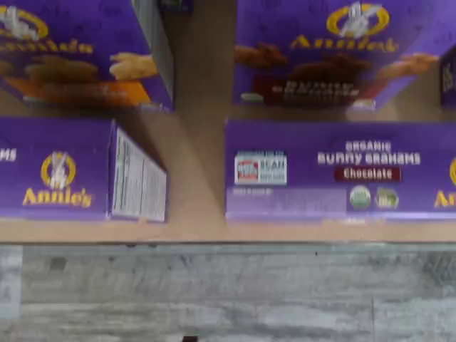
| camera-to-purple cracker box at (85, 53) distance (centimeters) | 28.0 |
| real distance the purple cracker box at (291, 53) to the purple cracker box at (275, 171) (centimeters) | 11.8 |
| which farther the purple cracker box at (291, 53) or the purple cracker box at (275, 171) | purple cracker box at (291, 53) |
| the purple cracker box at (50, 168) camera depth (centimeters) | 20.1 |
